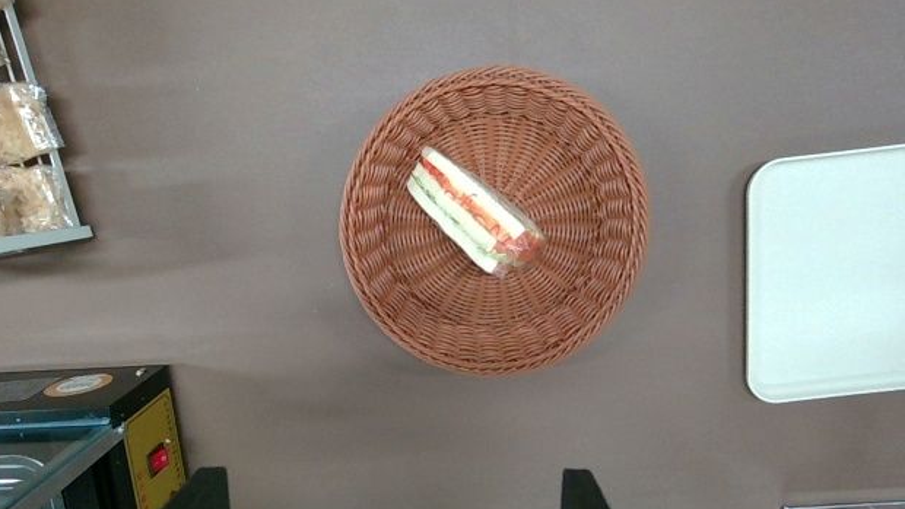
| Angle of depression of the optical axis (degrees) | 82 |
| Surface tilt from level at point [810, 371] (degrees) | 0 |
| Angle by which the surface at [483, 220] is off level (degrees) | 43 |
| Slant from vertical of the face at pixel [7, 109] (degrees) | 73 |
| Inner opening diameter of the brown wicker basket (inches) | 10.9 |
